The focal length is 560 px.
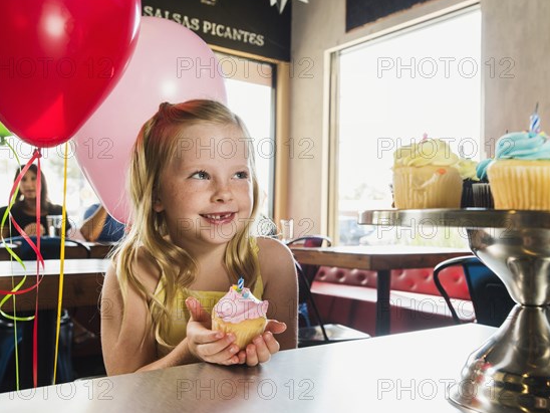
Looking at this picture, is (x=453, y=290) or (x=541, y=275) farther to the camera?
(x=453, y=290)

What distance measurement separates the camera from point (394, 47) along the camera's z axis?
17.9 ft

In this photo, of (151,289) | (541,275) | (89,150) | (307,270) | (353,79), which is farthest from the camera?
(353,79)

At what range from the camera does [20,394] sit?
61 centimetres

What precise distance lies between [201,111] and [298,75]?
207 inches

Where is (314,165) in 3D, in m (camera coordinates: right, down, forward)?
(0.43, -0.45, 6.17)

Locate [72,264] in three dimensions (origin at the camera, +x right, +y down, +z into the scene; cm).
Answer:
(-79, 23, 222)

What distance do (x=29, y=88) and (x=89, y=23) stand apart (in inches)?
6.1

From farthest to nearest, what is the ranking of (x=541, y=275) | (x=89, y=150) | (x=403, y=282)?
(x=403, y=282) > (x=89, y=150) > (x=541, y=275)

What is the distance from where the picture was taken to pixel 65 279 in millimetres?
1772

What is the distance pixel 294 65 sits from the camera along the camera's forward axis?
641 cm

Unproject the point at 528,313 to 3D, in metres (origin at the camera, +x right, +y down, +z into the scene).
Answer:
(0.28, 0.12, 0.63)

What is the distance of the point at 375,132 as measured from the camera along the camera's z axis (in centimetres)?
570

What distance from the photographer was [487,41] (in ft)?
14.6

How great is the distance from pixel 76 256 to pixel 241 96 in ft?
10.7

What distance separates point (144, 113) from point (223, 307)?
1.06 meters

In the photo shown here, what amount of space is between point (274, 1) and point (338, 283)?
8.23ft

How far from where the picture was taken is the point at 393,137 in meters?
5.44

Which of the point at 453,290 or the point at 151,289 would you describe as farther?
the point at 453,290

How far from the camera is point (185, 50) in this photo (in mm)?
1813

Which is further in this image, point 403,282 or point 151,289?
point 403,282

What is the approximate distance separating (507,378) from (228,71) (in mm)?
5704

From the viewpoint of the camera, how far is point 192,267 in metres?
1.22
